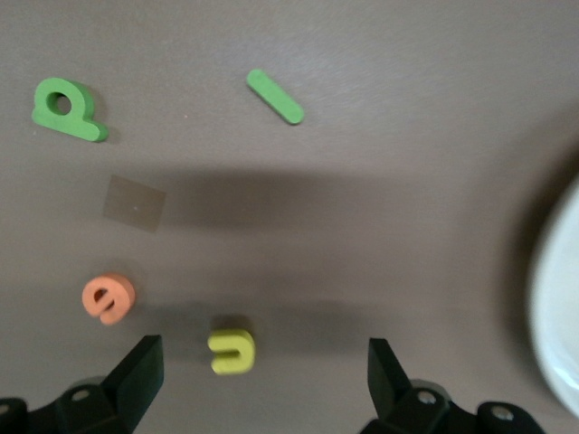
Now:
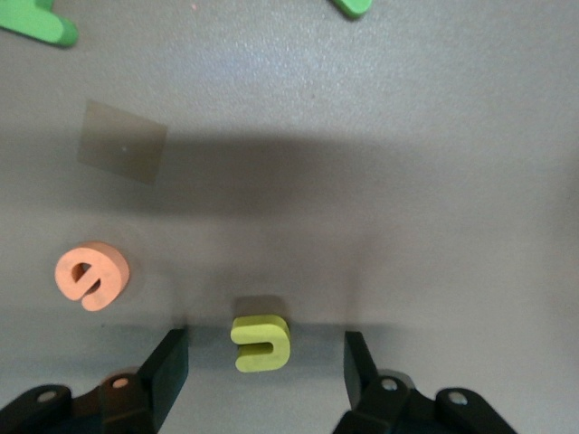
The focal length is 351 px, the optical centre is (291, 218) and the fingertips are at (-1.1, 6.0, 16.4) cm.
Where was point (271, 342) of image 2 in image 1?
[239, 350]
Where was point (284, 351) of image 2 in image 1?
[249, 357]
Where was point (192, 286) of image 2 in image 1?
[182, 304]
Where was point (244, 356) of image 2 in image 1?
[218, 360]
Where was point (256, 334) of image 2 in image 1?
[227, 343]
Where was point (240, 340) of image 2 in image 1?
[215, 347]
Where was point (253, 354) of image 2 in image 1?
[225, 359]
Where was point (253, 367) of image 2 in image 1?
[225, 369]
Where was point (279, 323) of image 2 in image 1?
[245, 335]
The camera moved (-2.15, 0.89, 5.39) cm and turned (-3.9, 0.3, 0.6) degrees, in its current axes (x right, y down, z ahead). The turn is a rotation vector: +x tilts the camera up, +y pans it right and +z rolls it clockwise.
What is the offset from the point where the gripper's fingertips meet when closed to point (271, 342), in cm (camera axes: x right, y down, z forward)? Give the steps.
Match in image 1: (239, 350)
Lens distortion: small
With the camera's turn undone = (239, 350) rotated by (3.9, -0.3, -0.6) degrees = (240, 324)
Disparity in x = 240 − 271 = -31 px
Pixels from centre = 240 − 291 = -51 px
Depth = (focal length × move right − pixels from centre × move ahead) / disparity = (351 × (-2.15) − (-51) × 5.39) / (-31) = (-754.65 − (-274.89)) / (-31) = -479.76 / (-31) = 15.5 cm
Right of the camera = (x − centre x) × depth / focal length = (271 − 291) × 15.5 / 351 = -0.9 cm
Down from the camera = (y − centre y) × depth / focal length = (342 − 218) × 15.5 / 351 = 5.5 cm
From the fingertips = (right, down, depth) − fingertips = (-0.9, 5.5, 15.5) − (-1.1, 6.0, 16.4) = (0.2, -0.5, -0.9) cm
Between the fingers? yes
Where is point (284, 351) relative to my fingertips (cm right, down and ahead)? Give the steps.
Match in image 1: (249, 357)
Lens distortion: small
With the camera's turn undone = (249, 357) rotated by (3.9, -0.3, -0.6) degrees = (249, 331)
Disparity in x = 249 − 284 = -35 px
Pixels from centre = 249 − 291 = -42 px
Depth = (focal length × move right − pixels from centre × move ahead) / disparity = (351 × (-2.15) − (-42) × 5.39) / (-35) = (-754.65 − (-226.38)) / (-35) = -528.27 / (-35) = 15.1 cm
Right of the camera = (x − centre x) × depth / focal length = (284 − 291) × 15.1 / 351 = -0.3 cm
Down from the camera = (y − centre y) × depth / focal length = (351 − 218) × 15.1 / 351 = 5.7 cm
From the fingertips = (right, down, depth) − fingertips = (-0.3, 5.7, 15.1) − (-1.1, 6.0, 16.4) = (0.8, -0.3, -1.3) cm
Between the fingers? yes
